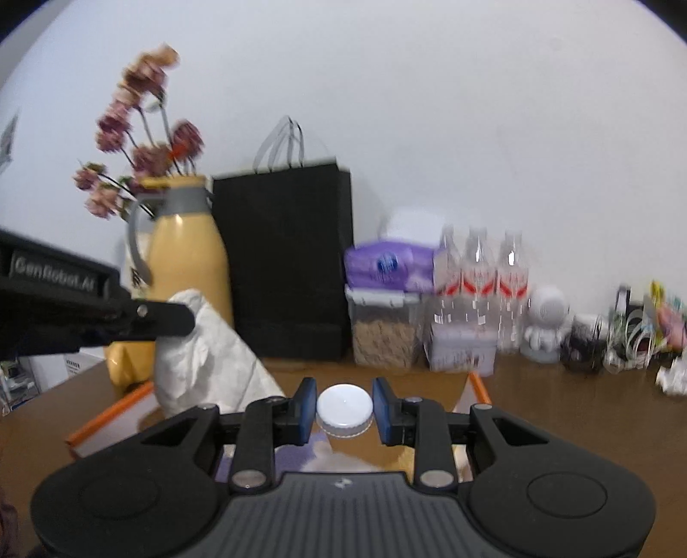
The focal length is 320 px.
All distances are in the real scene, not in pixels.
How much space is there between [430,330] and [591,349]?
320 millimetres

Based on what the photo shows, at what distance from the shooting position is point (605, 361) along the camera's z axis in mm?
445

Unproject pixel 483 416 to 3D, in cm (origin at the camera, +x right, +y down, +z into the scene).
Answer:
(4.1, 3.1, 8.4)

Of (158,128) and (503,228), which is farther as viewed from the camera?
(158,128)

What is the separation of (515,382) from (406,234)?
289 mm

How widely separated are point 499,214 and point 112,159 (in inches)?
40.30

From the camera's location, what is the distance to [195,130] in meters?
0.429

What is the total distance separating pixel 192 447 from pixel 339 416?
6.5cm

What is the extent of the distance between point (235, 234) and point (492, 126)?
519mm

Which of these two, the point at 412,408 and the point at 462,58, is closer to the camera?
the point at 412,408

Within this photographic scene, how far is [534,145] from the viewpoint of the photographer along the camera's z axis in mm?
469

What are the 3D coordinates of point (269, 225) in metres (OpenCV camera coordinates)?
(-0.127, -0.142, 0.515)

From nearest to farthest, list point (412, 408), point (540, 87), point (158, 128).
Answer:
point (412, 408) < point (540, 87) < point (158, 128)

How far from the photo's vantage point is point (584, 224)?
48.1cm

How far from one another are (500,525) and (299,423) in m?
0.067

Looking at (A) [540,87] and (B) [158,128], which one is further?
(B) [158,128]

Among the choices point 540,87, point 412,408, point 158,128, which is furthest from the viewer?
point 158,128

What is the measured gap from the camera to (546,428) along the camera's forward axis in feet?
1.010

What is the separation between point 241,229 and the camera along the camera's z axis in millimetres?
531

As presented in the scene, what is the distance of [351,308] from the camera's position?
1.624 feet

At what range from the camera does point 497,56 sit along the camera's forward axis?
0.431m

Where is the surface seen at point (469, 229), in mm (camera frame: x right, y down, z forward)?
(227, -148, 540)

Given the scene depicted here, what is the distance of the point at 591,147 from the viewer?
43.4 cm
